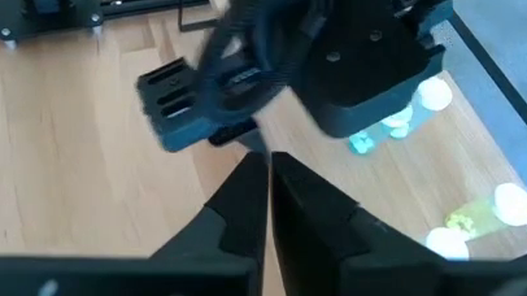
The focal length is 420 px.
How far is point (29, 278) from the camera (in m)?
0.034
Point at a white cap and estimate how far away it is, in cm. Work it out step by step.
Pixel: (514, 205)
Edges: (514, 185), (514, 225)
Span in the image = 225 − 185 = 40 px
Actual span ≈ 2.7 cm
Distance from the camera = focal length × actual span ÷ span in the image = 420 × 2.7 ÷ 40 = 28.4 cm
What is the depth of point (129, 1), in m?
0.567
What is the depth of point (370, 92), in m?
0.171
